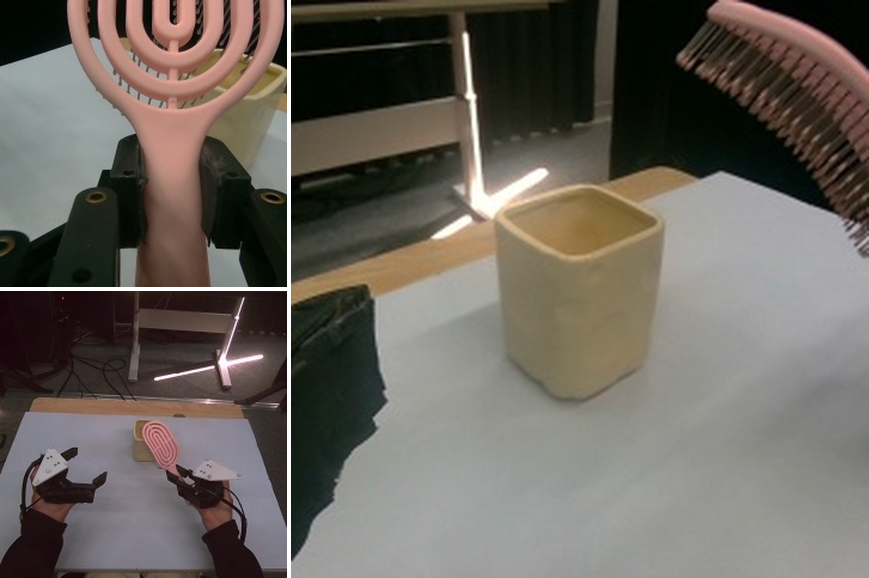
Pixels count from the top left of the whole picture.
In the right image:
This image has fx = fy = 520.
The depth of the cup seen at <579, 288> is 11 inches.
The surface at <819, 129> sits 7 inches from the camera.
Measured from the camera, the brush seen at <821, 114> is 7 inches away.
The surface at <706, 162> sits 52 inches from the camera.
From the viewpoint of this photo, the surface at <848, 160> is 8 inches away.
The camera sees the surface at <494, 172> at a depth of 87 inches.
By my estimate, the surface at <716, 533> is 10 inches from the camera.
